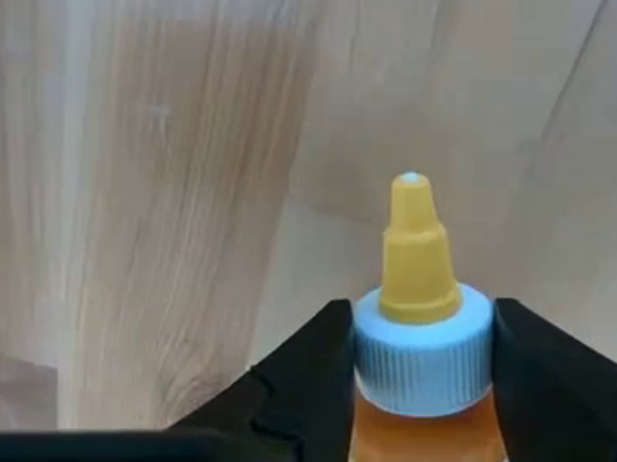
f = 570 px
Measure the width of the yellow cap from the image. In millimeters, please. Just the number.
=> 11
Estimate the actual length of the yellow cap. In millimeters, please. Just the number.
=> 26
How much distance separates the camera from the yellow cap? In millimeters, please. Just the number.
=> 99
